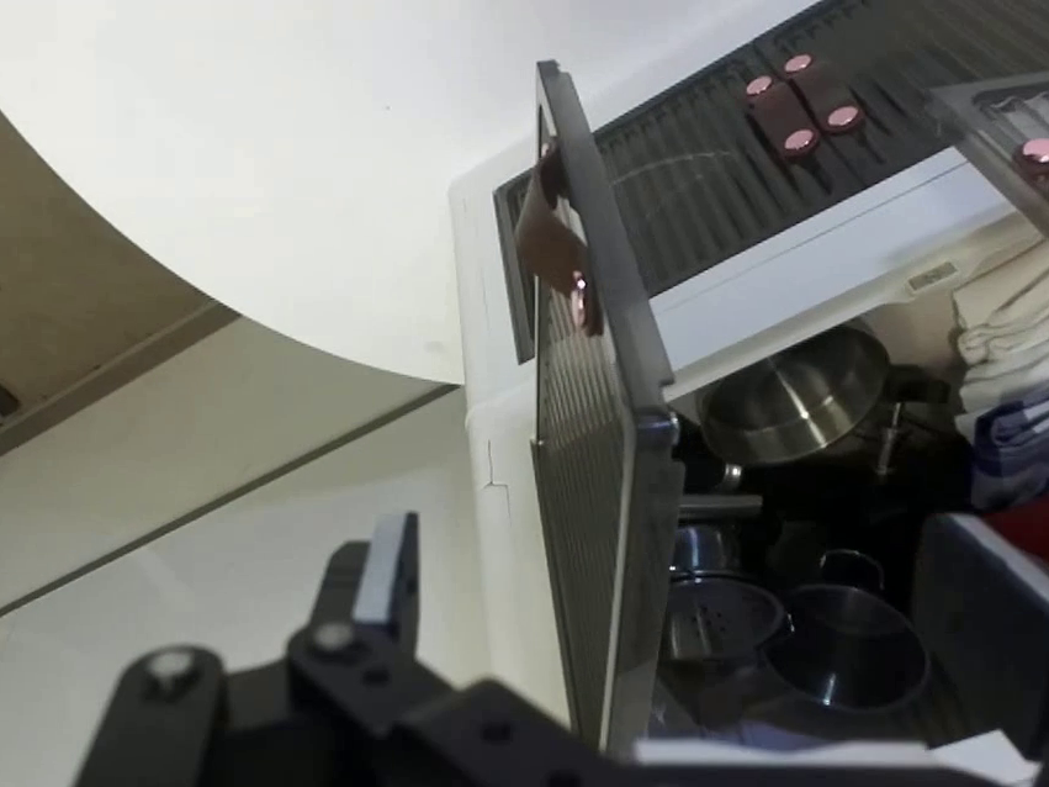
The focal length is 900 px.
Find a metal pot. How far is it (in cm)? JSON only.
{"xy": [783, 408], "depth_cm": 46.9}
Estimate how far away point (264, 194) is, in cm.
71.6
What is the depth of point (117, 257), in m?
1.579
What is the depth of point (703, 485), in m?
0.494
